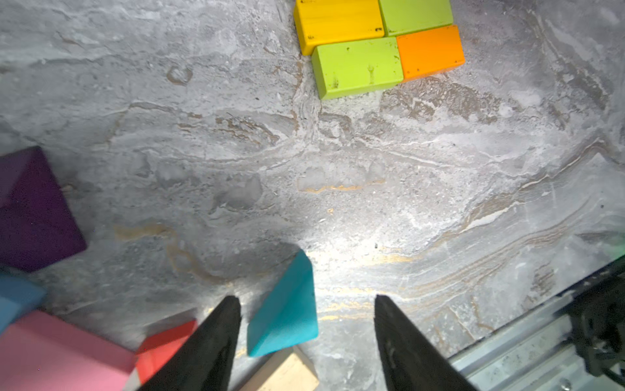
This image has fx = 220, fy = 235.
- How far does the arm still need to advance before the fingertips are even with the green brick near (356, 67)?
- 0.103 meters.
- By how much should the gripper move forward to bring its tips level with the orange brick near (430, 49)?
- 0.124 meters.
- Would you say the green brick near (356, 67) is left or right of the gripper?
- Right.
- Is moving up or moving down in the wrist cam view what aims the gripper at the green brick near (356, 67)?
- Up.
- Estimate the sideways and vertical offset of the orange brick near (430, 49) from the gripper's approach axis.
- 0.091 meters to the right and 0.098 meters up.
